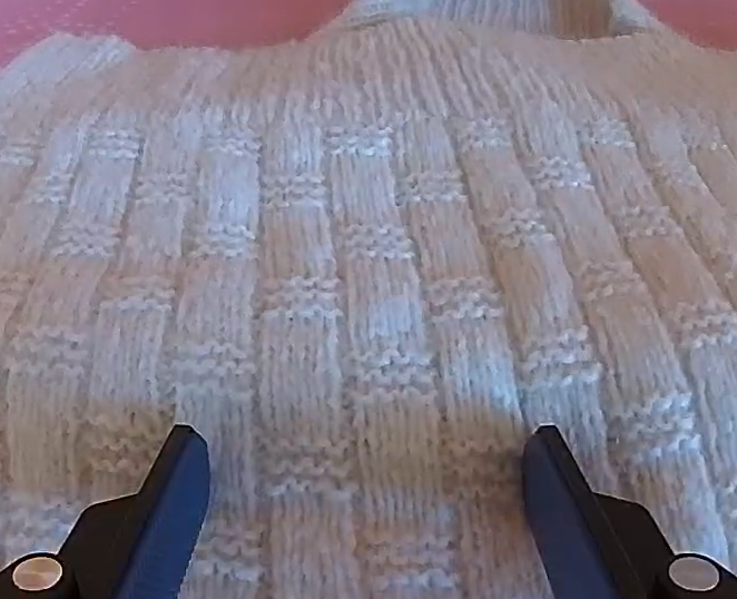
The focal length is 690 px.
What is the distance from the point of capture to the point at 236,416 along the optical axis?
0.12 metres

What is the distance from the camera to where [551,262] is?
0.477ft

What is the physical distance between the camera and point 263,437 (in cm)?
12.1

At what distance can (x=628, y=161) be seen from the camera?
0.558 ft

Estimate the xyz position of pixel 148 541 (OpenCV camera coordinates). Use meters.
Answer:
(-0.029, 0.032, 0.084)

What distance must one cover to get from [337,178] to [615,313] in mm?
72

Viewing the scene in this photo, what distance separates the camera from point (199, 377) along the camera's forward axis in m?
0.13

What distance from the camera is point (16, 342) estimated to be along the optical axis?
130mm

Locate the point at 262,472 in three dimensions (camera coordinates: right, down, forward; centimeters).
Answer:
(-1.9, 3.0, 11.8)

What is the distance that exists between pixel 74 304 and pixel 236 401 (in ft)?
0.14

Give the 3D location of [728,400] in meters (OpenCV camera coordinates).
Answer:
(0.070, 0.020, 0.121)

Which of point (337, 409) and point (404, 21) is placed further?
point (404, 21)

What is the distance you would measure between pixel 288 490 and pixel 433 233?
0.216 ft

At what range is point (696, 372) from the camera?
0.12 metres

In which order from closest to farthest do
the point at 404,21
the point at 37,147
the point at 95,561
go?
the point at 95,561
the point at 37,147
the point at 404,21

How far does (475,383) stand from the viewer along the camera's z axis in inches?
4.99

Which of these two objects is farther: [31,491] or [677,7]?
[677,7]

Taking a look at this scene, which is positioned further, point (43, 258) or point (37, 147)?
point (37, 147)

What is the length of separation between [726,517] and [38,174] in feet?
0.59

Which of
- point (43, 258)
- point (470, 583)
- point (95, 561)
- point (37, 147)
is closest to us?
point (95, 561)

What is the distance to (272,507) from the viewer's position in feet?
0.38

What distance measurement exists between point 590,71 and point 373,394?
0.444 feet

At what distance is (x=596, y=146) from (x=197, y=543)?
138mm
